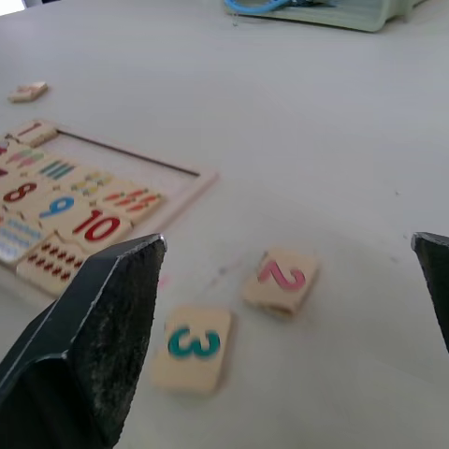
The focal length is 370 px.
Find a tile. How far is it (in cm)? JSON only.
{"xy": [188, 365], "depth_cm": 14.2}
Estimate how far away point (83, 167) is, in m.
0.252
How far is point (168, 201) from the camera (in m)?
0.221
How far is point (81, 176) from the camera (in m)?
0.244
